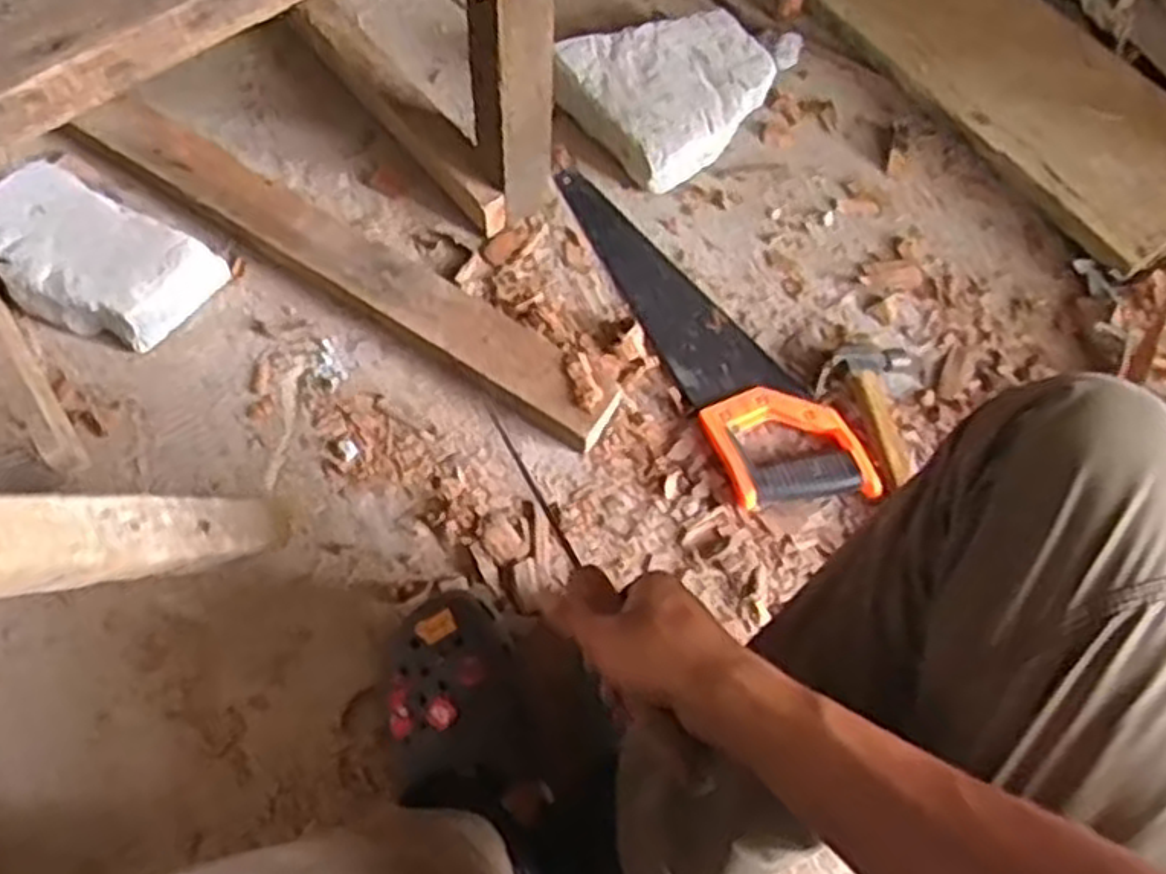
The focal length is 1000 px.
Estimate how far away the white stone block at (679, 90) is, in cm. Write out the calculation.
Edge pixels: (554, 61), (798, 61)
Actual span ≈ 25.5 cm
Span in the image = 798 − 554 = 244 px
Depth = focal length × actual span ÷ span in the image = 1000 × 25.5 ÷ 244 = 104.5 cm
